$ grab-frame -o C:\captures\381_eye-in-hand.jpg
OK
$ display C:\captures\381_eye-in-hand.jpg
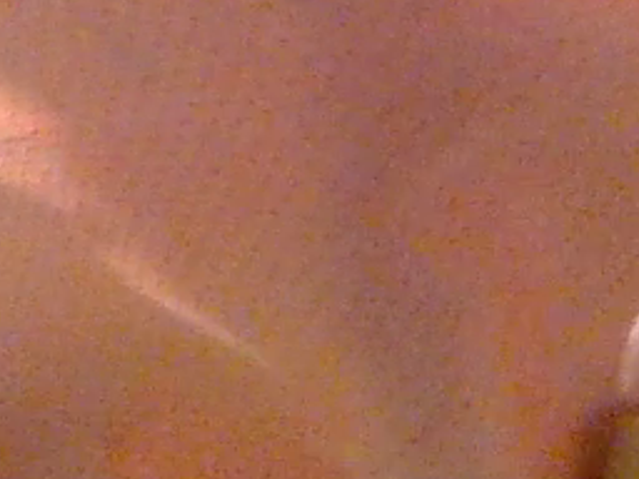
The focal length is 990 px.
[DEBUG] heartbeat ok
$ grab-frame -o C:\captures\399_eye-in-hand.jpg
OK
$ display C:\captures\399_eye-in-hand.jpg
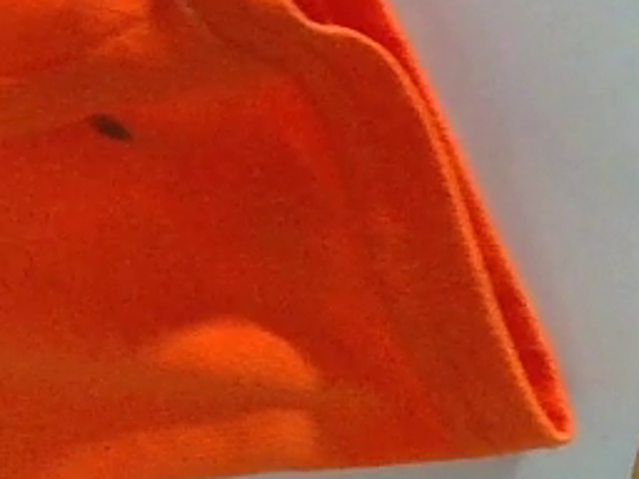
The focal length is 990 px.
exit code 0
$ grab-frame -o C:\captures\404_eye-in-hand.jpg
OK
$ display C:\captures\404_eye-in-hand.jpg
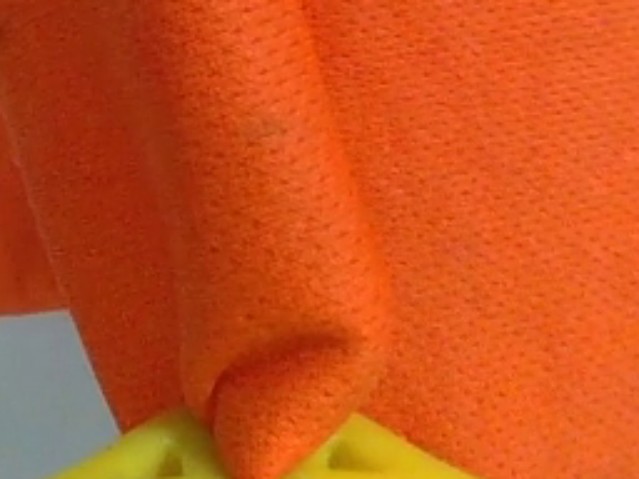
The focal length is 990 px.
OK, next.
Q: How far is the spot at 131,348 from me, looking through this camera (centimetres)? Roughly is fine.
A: 10 cm.
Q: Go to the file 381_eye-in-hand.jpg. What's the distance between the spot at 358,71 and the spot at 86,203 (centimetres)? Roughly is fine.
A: 3 cm.
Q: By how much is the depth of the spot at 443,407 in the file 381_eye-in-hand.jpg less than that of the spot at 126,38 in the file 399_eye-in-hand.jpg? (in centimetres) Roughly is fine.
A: 4 cm.
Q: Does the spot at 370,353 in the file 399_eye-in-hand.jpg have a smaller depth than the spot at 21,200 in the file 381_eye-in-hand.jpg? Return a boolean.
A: False
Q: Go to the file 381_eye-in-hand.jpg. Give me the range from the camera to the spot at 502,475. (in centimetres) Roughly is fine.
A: 10 cm.
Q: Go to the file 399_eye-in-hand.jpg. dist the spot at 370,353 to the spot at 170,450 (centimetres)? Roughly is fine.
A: 5 cm.
